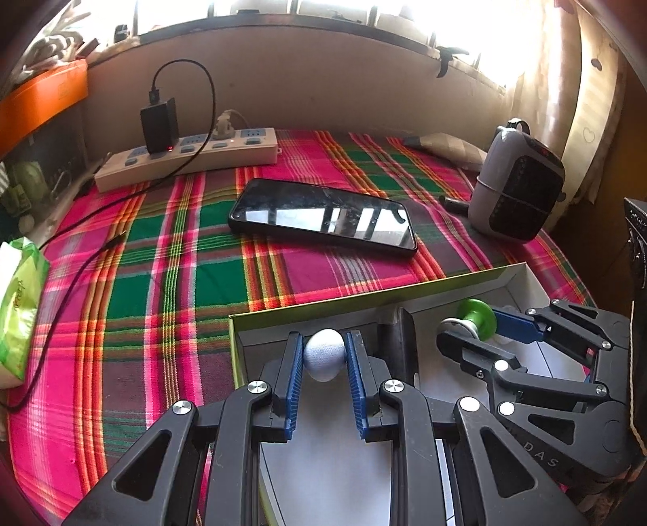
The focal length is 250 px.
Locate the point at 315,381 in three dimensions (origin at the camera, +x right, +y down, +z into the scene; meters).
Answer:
(-0.004, 0.059, 0.129)

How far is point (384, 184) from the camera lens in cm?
28.5

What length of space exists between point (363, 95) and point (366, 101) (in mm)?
14

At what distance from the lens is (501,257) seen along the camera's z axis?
0.755 ft

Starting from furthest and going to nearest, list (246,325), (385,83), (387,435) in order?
(385,83) → (246,325) → (387,435)

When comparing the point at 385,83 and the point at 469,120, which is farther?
the point at 469,120

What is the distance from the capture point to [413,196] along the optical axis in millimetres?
278

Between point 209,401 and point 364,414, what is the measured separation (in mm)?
91

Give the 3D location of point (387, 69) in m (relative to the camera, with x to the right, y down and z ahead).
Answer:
(0.120, -0.379, 0.333)

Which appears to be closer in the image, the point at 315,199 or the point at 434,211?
the point at 315,199

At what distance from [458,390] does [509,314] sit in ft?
0.19

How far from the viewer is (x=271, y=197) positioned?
21.3 centimetres

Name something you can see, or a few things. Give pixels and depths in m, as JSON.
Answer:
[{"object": "small white ball", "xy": [324, 360], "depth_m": 0.110}, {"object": "plaid cloth", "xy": [194, 259], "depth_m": 0.172}]

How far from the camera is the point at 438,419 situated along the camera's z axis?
0.06m

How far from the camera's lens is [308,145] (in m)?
0.33

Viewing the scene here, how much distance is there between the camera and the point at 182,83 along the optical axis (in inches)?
10.50

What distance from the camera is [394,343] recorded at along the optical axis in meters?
0.12

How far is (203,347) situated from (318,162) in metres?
0.26
